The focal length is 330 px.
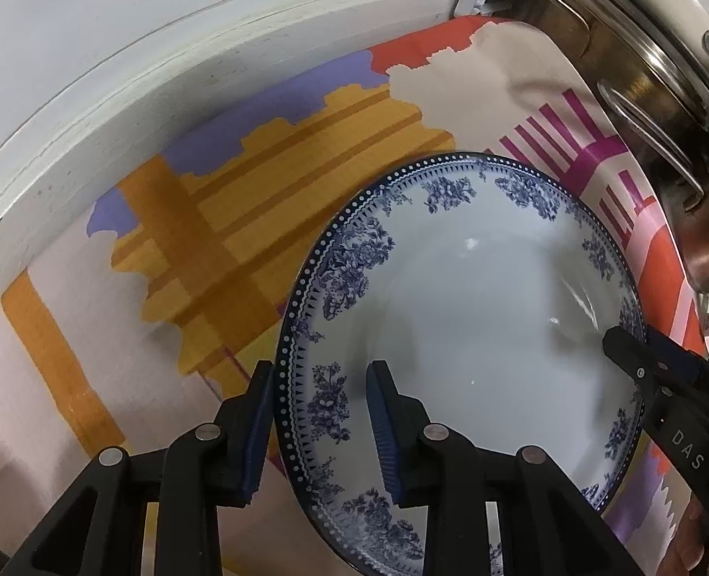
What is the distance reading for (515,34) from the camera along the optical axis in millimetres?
163

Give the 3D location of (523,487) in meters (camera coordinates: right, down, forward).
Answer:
(0.041, 0.046, 0.060)

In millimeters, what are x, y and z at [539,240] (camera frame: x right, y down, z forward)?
(96, -24, 152)

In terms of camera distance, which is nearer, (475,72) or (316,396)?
(316,396)

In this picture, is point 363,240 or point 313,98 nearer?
point 363,240

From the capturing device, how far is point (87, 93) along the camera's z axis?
0.084 meters

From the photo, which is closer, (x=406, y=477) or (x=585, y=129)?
(x=406, y=477)

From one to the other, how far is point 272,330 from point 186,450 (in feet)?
0.213

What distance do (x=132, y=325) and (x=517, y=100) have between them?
0.875ft

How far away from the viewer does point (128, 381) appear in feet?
0.353

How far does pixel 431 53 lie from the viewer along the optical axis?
179 millimetres

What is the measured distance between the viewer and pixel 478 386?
129mm

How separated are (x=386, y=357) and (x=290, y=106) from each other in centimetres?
12.5

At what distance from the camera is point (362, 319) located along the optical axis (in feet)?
0.404

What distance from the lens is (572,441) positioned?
131 millimetres

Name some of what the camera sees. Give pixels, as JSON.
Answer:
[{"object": "white tiled wall", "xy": [109, 28]}]

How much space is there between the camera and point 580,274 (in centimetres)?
15.2

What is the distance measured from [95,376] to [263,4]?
188 millimetres
